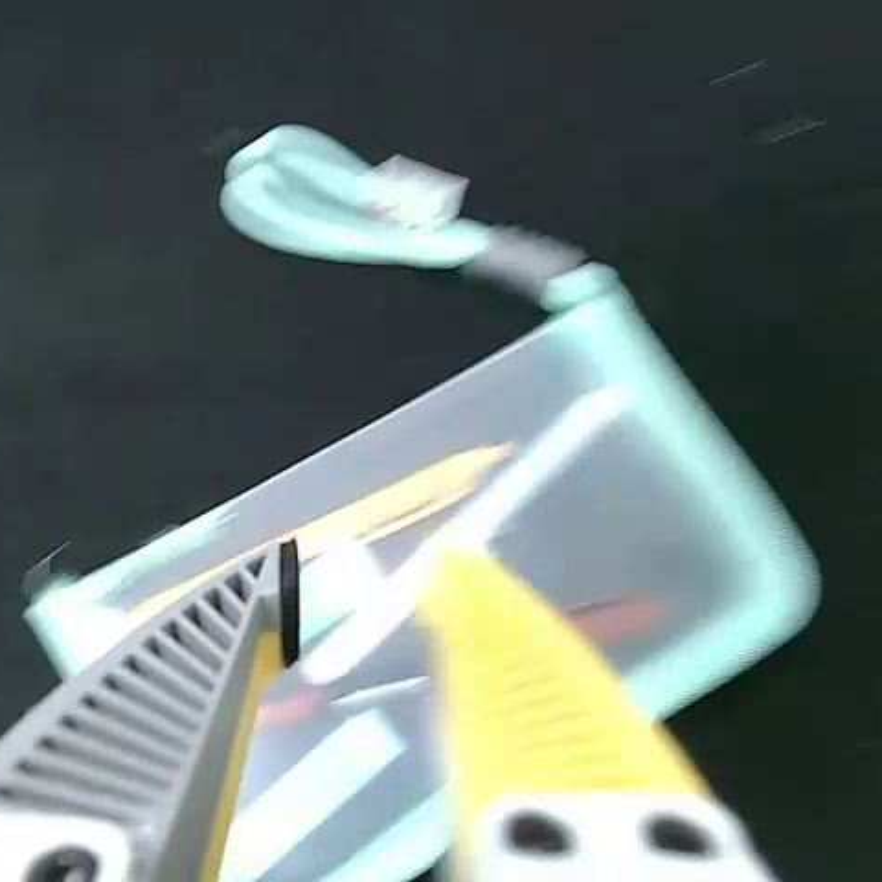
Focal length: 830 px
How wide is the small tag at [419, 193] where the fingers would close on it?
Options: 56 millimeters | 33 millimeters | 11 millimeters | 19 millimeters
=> 33 millimeters
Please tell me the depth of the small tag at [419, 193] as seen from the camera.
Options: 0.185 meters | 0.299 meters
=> 0.299 meters
